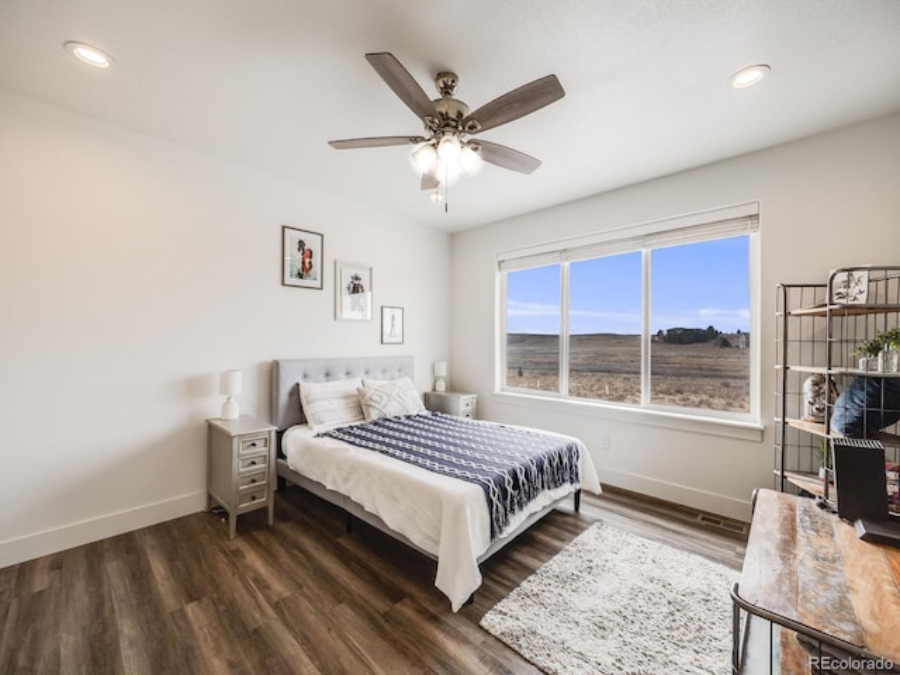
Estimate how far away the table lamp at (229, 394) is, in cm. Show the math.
Edge pixels: (231, 369), (231, 420)
Real size ≈ 38.8 cm
Size in pixels = 420 - 369 = 51 px
Focal length ≈ 370 px
Depth = focal length × real size / size in pixels = 370 × 38.8 / 51 = 281.5 cm
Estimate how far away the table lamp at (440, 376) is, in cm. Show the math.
Edge pixels: (440, 360), (440, 392)
Real size ≈ 40.3 cm
Size in pixels = 392 - 360 = 32 px
Depth = focal length × real size / size in pixels = 370 × 40.3 / 32 = 466.0 cm
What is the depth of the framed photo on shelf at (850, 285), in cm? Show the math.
Edge pixels: (831, 286), (868, 286)
Real size ≈ 19.6 cm
Size in pixels = 868 - 831 = 37 px
Depth = focal length × real size / size in pixels = 370 × 19.6 / 37 = 196.0 cm
